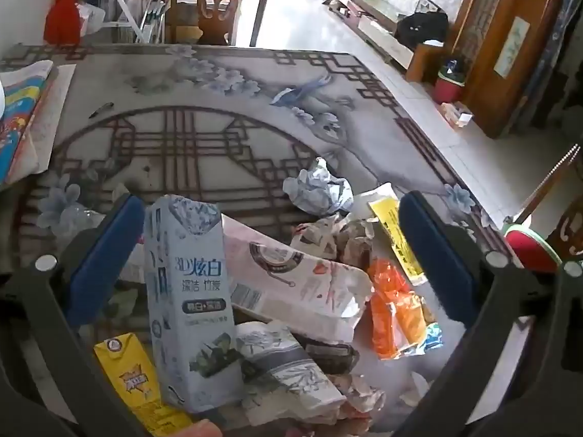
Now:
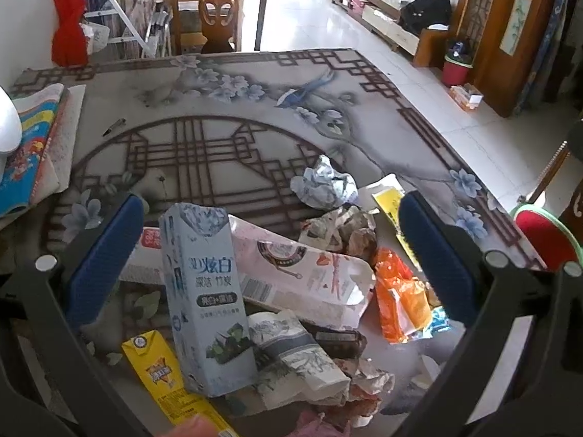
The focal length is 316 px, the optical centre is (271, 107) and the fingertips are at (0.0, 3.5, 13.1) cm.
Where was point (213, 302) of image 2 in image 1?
[200, 308]
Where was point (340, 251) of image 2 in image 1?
[336, 260]
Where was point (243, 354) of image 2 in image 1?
[229, 366]
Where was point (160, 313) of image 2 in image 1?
[137, 313]
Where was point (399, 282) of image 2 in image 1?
[398, 295]
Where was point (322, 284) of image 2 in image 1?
[317, 294]
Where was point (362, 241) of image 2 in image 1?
[357, 251]
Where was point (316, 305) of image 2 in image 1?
[308, 316]
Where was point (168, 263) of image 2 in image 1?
[151, 260]
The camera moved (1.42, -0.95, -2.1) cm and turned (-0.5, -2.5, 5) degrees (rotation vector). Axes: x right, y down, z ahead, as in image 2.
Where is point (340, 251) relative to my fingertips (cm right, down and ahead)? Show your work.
In image 1: (336, 260)
Lens distortion: significant, but it mostly cancels in the depth
Without the rotation = (336, 260) rotated by (0.5, 2.5, -5) degrees = (363, 251)
Shift in x = 363 - 340 = 23 px
Pixels from centre = 363 - 271 = 92 px
Depth = (focal length * move right - pixels from centre * move ahead) / shift = (316 * 1.42 - 92 * (-2.1)) / 23 = (448.72 - (-193.2)) / 23 = 641.92 / 23 = 27.9 cm
Right of the camera ~ 6.7 cm
Down from the camera ~ 14.0 cm
Offset = (right, down, depth) - fingertips = (6.7, 14.0, 27.9) - (0.0, 3.5, 13.1) = (6.7, 10.5, 14.8) cm
If I closed now, would that point be between the fingertips? no
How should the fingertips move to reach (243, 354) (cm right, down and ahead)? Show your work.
In image 1: (229, 366)
Lens distortion: too large to triangulate
Depth by eye ~ 16.9 cm
Right of the camera ~ -2.0 cm
Down from the camera ~ 17.1 cm
Offset = (right, down, depth) - fingertips = (-2.0, 17.1, 16.9) - (0.0, 3.5, 13.1) = (-2.0, 13.6, 3.8) cm
If I closed now, would that point be between the fingertips? no
